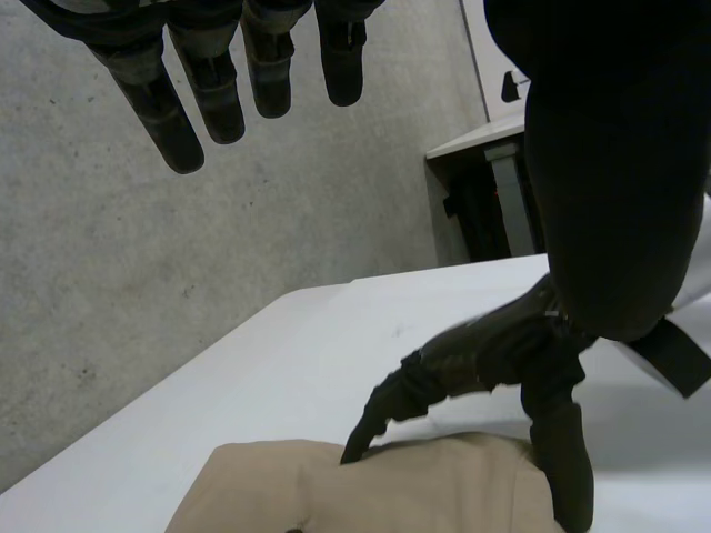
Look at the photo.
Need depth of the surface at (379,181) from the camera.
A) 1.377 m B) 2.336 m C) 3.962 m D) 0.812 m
A) 1.377 m
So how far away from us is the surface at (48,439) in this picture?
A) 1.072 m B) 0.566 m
B) 0.566 m
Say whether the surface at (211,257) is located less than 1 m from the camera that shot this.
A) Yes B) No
A) Yes
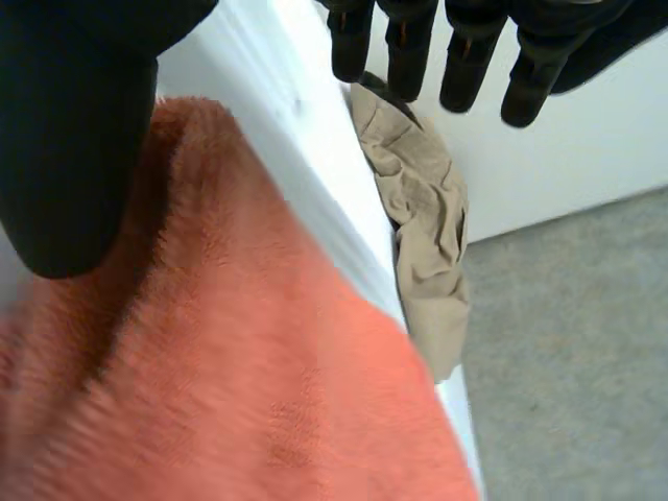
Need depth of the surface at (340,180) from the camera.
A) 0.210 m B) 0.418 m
B) 0.418 m
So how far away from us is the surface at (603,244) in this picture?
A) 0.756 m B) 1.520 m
A) 0.756 m
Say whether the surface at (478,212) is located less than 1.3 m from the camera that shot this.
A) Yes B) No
A) Yes
